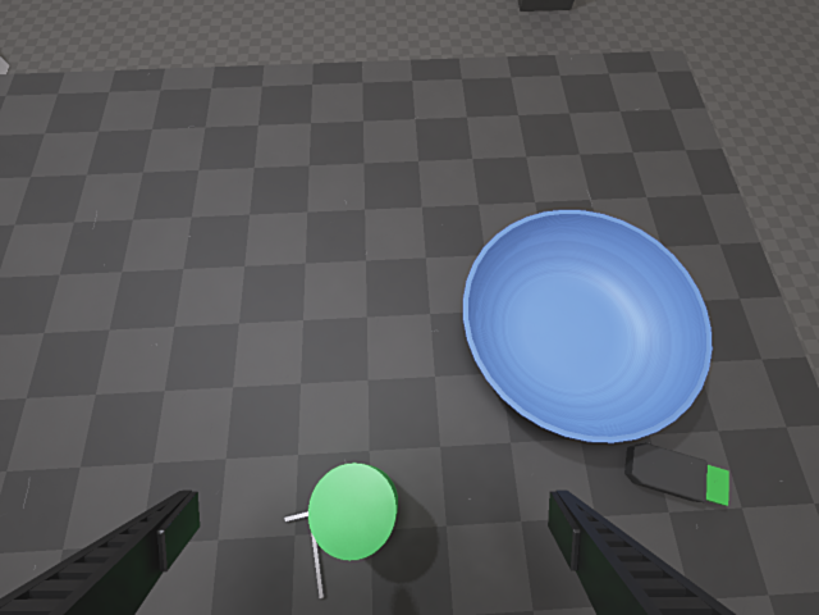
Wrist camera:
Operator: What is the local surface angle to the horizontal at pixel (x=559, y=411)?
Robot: 42 deg.
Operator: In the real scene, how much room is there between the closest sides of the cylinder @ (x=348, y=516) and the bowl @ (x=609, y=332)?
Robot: 0.075 m.
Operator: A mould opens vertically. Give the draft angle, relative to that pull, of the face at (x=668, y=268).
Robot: 24 deg.
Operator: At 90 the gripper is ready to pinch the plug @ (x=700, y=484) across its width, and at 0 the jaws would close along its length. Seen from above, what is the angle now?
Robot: 16 deg.
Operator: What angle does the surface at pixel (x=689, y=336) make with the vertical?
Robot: 31 deg.
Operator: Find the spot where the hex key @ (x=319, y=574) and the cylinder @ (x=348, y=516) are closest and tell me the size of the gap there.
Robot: 0.007 m.
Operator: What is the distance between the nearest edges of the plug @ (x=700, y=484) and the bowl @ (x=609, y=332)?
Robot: 0.016 m.
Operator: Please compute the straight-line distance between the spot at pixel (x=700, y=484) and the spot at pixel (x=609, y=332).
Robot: 0.099 m.
